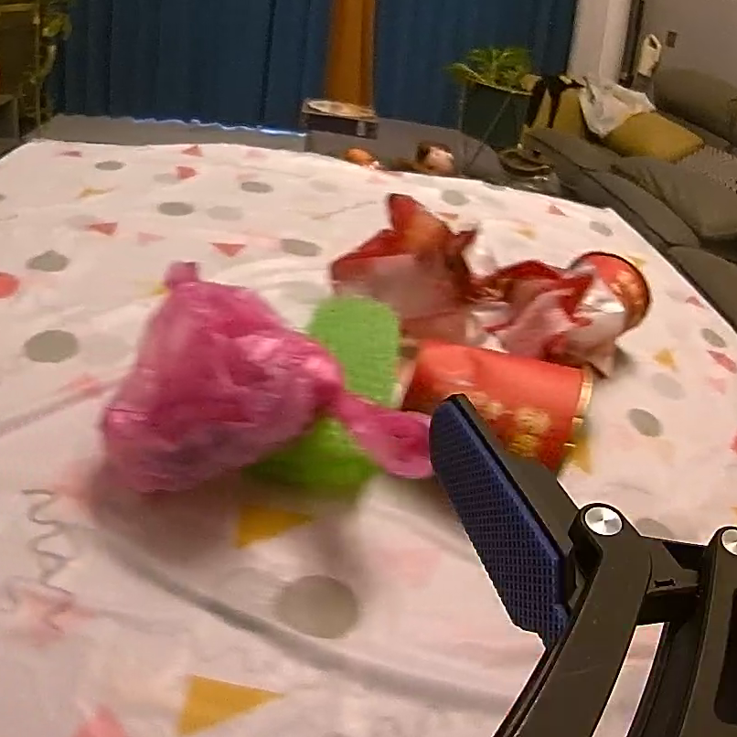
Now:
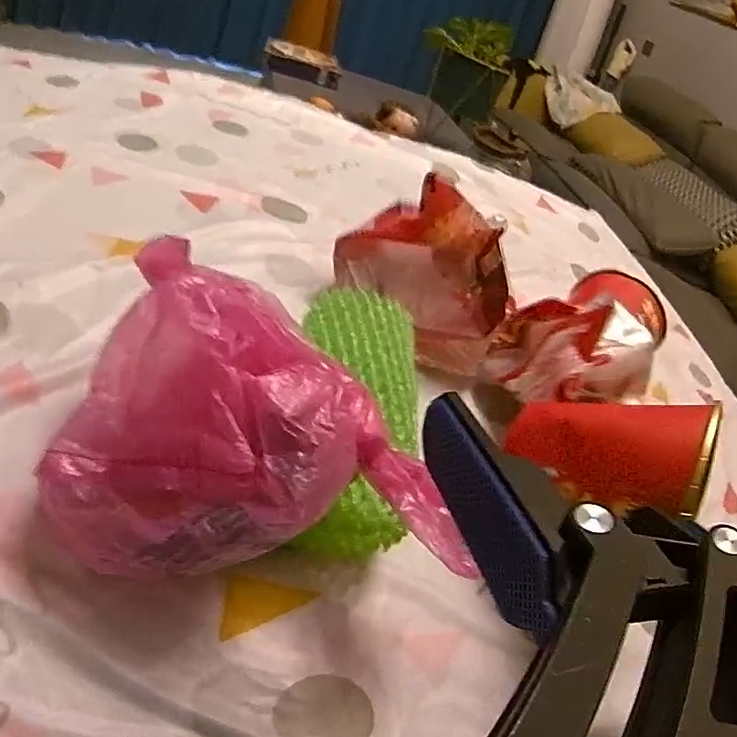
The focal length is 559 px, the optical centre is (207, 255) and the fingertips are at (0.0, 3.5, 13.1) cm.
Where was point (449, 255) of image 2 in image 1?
[424, 256]
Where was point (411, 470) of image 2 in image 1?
[366, 407]
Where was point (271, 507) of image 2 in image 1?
[247, 421]
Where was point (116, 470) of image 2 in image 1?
[151, 416]
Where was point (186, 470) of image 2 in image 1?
[194, 405]
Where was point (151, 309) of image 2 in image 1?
[169, 308]
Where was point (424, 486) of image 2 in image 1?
[378, 419]
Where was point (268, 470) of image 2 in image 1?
[243, 395]
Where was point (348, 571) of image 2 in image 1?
[340, 501]
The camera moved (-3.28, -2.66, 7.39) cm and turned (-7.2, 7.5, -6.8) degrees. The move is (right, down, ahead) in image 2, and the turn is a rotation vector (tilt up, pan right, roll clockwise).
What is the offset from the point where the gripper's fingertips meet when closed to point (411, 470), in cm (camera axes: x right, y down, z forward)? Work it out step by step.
Same point in image 1: (366, 407)
Lens distortion: too large to triangulate
Depth ≈ 14.8 cm
Right of the camera ≈ 6.0 cm
Down from the camera ≈ 6.3 cm
Offset = (right, down, depth) - fingertips = (6.0, 6.3, 14.8) - (0.0, 3.5, 13.1) = (6.0, 2.8, 1.7) cm
Is that point where the fingertips would close? no
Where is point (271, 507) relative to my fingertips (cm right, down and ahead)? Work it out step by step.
Same point in image 1: (247, 421)
Lens distortion: too large to triangulate
Depth ≈ 11.8 cm
Right of the camera ≈ 1.5 cm
Down from the camera ≈ 5.8 cm
Offset = (right, down, depth) - fingertips = (1.5, 5.8, 11.8) - (0.0, 3.5, 13.1) = (1.5, 2.3, -1.3) cm
Is that point where the fingertips would close? no
